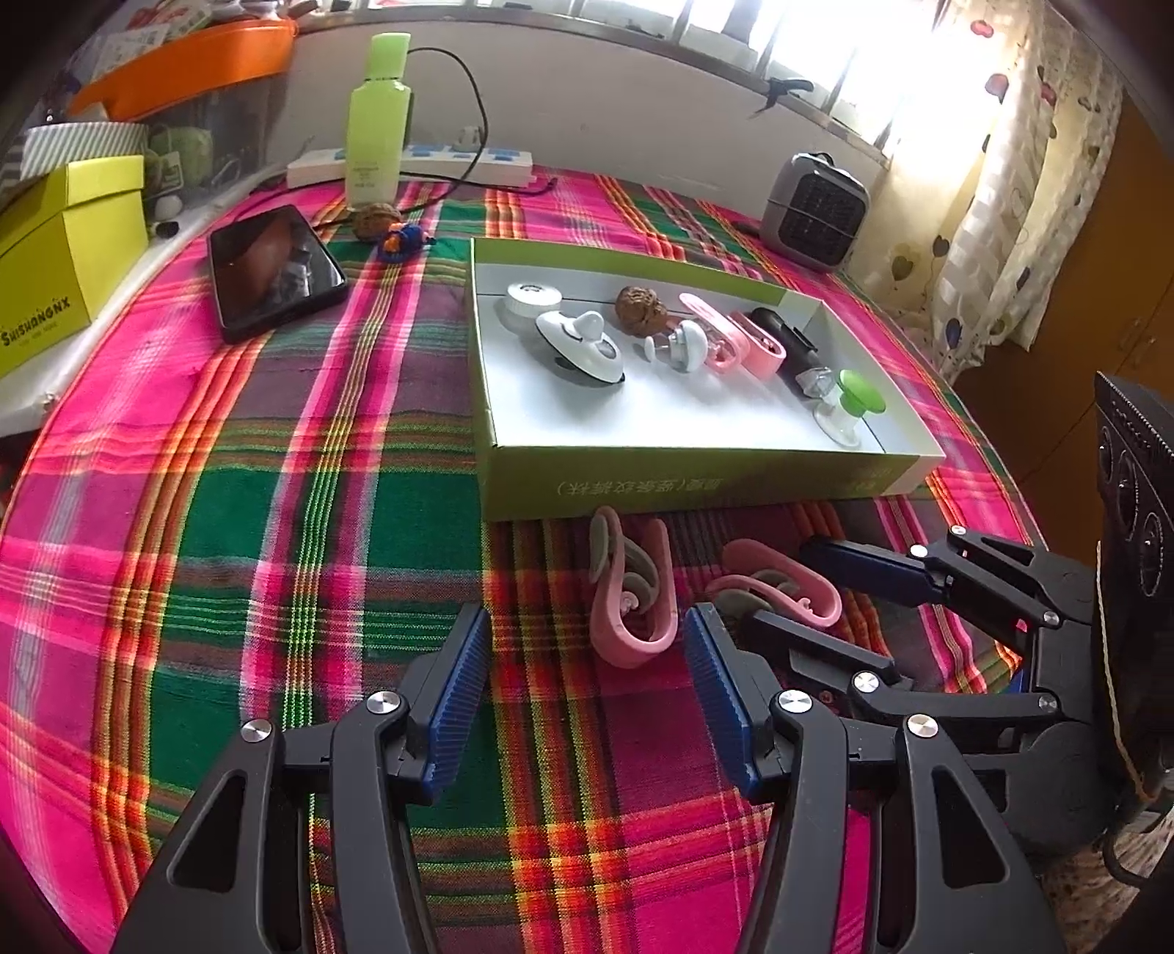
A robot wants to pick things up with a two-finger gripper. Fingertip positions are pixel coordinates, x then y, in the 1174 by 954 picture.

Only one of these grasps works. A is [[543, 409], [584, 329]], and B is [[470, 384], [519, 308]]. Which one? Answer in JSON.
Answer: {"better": "A", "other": "misses"}

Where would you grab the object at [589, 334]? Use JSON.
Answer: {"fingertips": [[539, 396], [625, 351]]}

